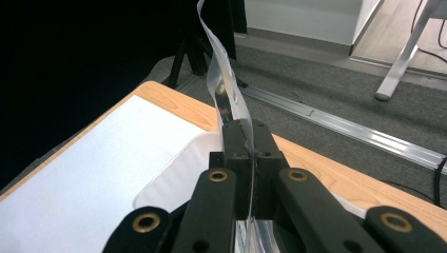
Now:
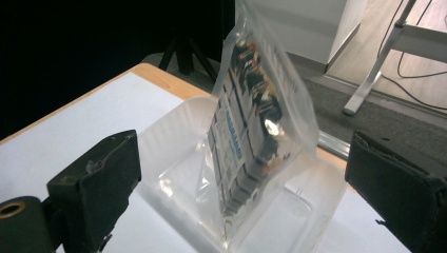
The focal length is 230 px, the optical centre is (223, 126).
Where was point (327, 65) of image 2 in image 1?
[352, 46]
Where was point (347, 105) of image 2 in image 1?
[380, 90]
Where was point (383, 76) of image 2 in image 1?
[420, 50]
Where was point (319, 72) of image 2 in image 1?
[344, 54]
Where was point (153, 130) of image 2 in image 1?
[156, 184]
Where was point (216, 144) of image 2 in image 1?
hidden
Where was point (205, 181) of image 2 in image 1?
hidden
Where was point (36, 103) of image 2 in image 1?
[57, 125]
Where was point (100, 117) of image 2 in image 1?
[105, 154]
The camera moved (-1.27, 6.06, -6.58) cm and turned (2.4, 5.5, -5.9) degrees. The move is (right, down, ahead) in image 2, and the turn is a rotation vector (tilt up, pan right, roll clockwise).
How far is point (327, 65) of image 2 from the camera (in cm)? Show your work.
Match in image 1: (352, 46)
Lens distortion: small
Corrected for the turn = (352, 46) rotated by (-2.4, -5.5, 5.9) degrees = (330, 72)
Parallax in y = 72 - 65 = 7 px, too small to triangulate
Depth by eye: about 155.8 cm
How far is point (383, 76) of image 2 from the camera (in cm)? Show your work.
Match in image 1: (420, 50)
Lens distortion: small
Corrected for the turn = (420, 50) rotated by (-2.4, -5.5, 5.9) degrees = (388, 83)
Parallax in y = 83 - 76 = 7 px, too small to triangulate
Depth by eye: about 153.1 cm
